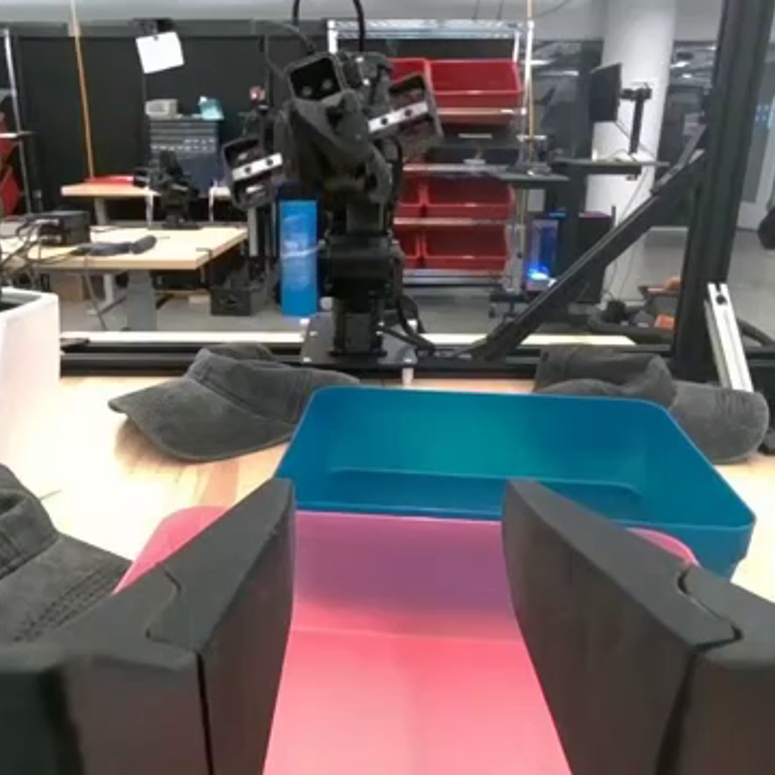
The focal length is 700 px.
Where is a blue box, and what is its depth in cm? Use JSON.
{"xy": [412, 453], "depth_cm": 54.5}
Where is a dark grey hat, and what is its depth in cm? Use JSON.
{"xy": [220, 412], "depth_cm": 62.0}
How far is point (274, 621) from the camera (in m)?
0.087
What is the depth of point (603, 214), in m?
3.463
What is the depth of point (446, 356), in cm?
80.0
